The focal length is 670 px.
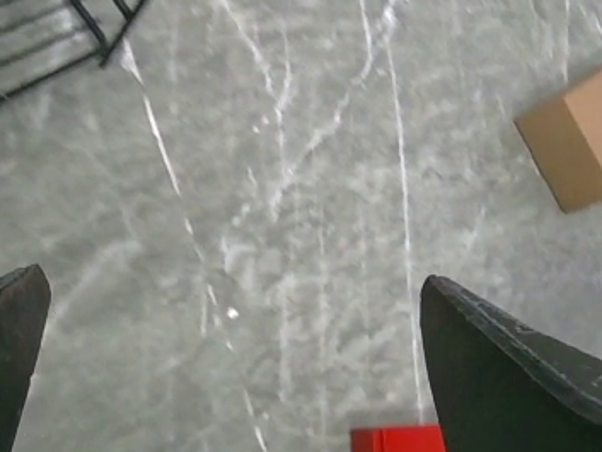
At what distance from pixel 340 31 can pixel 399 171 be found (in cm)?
11.4

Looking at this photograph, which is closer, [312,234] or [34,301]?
[34,301]

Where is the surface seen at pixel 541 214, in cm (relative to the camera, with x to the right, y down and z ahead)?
(20.2, -1.0, 57.7)

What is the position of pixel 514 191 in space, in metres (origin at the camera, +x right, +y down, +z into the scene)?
(0.176, -0.029, 0.564)

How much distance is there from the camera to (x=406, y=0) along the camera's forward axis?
1.804 ft

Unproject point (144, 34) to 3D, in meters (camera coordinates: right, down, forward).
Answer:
(-0.097, -0.118, 0.402)

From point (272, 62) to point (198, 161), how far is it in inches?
3.88

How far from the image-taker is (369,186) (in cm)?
47.5

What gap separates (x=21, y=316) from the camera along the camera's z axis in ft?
0.430

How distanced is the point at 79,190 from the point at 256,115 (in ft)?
0.433

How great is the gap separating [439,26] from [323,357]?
30.7 centimetres

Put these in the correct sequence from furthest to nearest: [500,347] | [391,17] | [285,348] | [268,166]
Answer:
[391,17]
[268,166]
[285,348]
[500,347]

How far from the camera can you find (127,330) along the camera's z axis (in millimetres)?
352

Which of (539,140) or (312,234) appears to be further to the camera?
(539,140)

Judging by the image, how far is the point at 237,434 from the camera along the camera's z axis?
1.226 ft

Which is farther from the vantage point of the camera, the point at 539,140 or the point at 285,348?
the point at 539,140

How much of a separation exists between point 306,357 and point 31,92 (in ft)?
0.726

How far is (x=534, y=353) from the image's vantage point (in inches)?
3.90

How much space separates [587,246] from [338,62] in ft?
0.941

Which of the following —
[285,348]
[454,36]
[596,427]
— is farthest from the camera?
[454,36]

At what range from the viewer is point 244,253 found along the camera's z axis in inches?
15.92

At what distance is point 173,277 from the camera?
374 mm

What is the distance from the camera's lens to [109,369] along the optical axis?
1.123 ft
